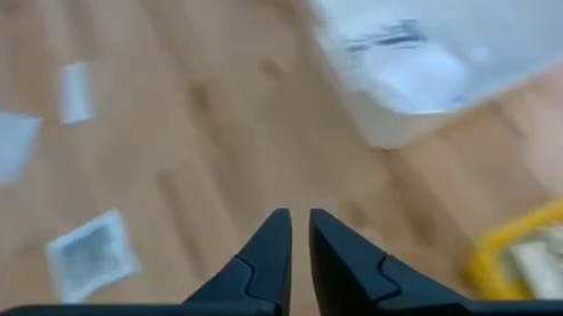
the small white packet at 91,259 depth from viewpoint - 27 centimetres.
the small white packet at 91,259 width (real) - 6 centimetres.
